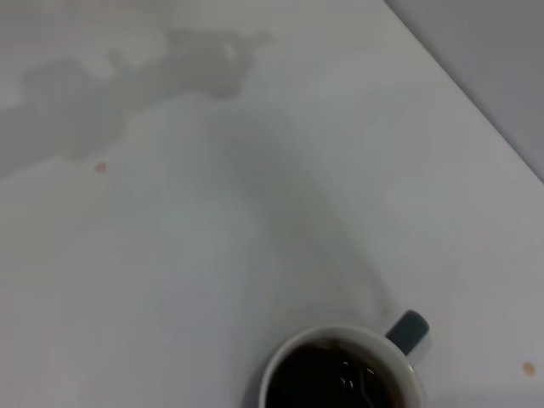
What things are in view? A cup of dark liquid, a white surface, shadows, small tan spots
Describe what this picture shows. A cup with a white rim and a dark green handle, holding dark liquid, is seen from above at the bottom of a white surface with shadows across it.
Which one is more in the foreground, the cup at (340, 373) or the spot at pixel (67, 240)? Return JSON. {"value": "cup at (340, 373)"}
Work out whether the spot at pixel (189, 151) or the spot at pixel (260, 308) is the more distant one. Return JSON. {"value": "spot at pixel (189, 151)"}
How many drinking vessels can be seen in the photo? One
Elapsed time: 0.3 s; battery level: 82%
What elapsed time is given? 0.3 s
